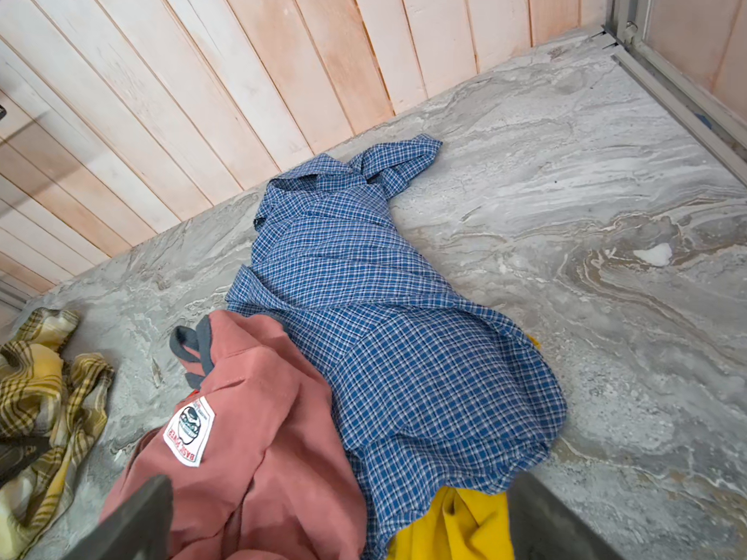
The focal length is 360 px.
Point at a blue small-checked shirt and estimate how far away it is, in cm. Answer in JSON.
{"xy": [445, 386], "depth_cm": 23.1}
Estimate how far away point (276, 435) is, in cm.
23.8
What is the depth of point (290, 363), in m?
0.272
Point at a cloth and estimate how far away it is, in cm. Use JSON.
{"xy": [268, 503], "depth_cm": 23.2}
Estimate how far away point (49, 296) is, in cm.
76.5
